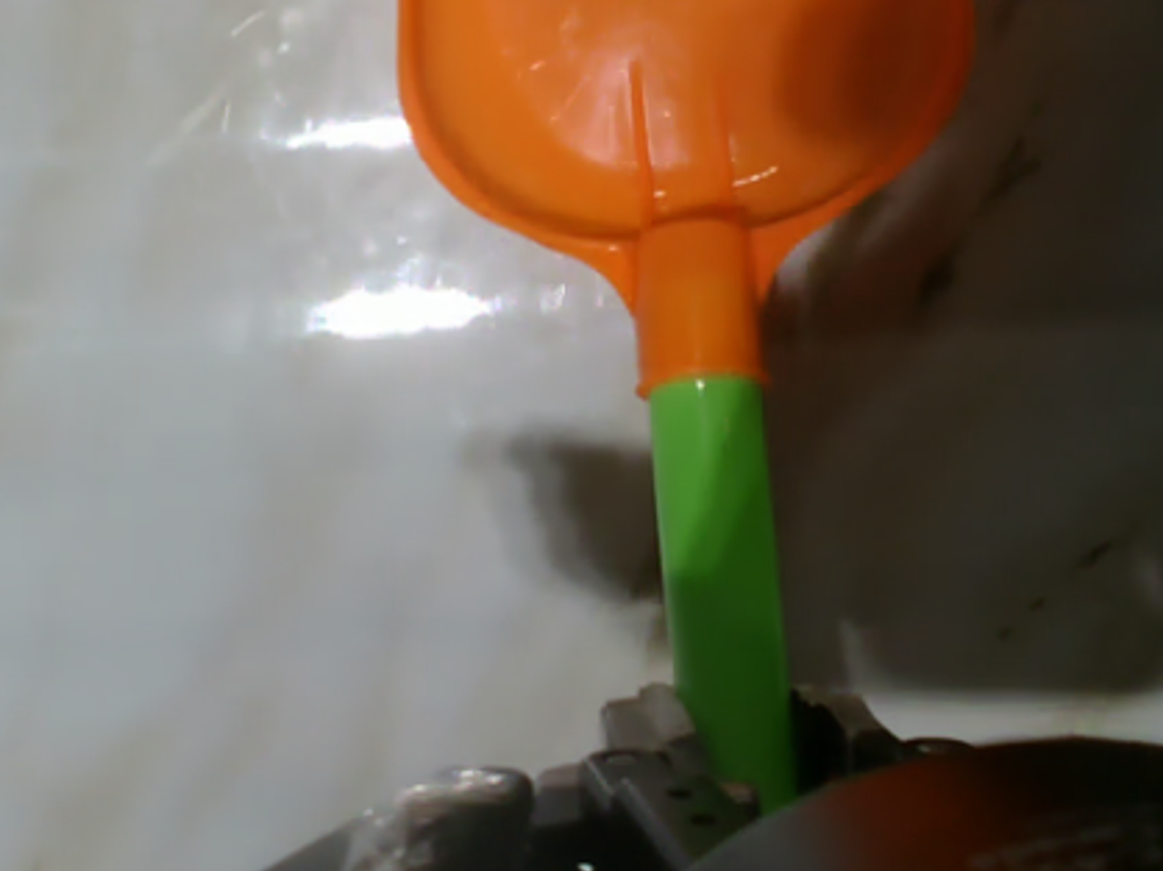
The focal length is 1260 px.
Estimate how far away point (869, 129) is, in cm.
19.1
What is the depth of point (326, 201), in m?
0.28
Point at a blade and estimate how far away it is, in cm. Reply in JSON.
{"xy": [685, 79], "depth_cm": 19.2}
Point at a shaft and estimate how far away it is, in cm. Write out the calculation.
Location: (724, 580)
Endpoints: (666, 600), (777, 589)
Size in the image = sqrt((777 - 666)**2 + (600 - 589)**2) = 112 px
Real size ~ 1.6 cm
Distance = focal length * real size / size in the image = 1260 * 1.6 / 112 = 18.0 cm
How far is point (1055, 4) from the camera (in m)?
0.27
